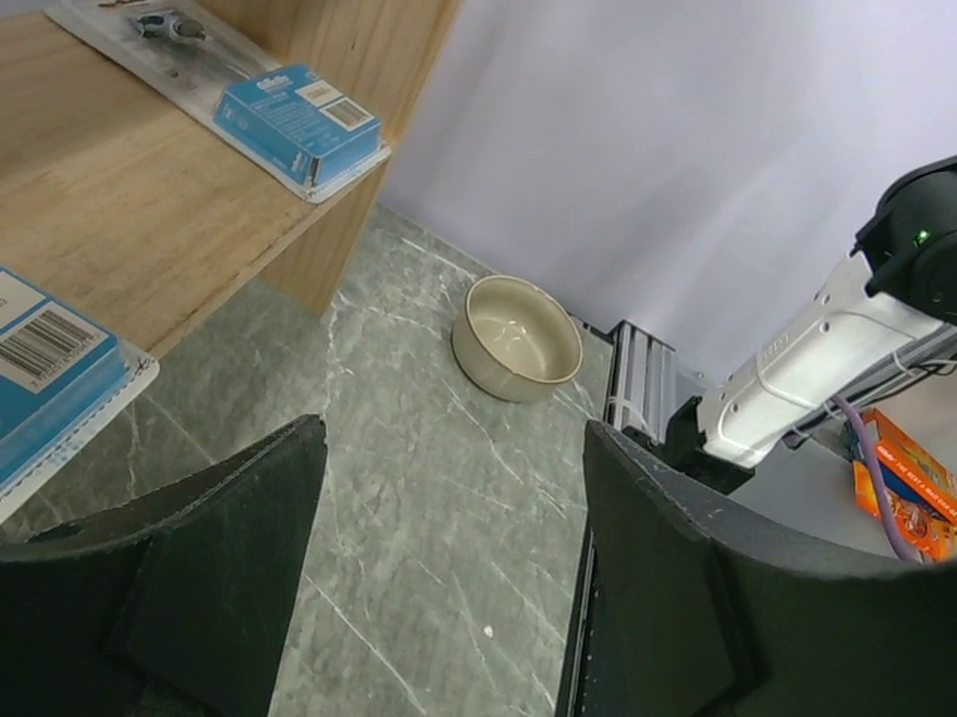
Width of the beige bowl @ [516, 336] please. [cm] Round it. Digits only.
14
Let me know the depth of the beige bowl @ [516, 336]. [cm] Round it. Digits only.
69
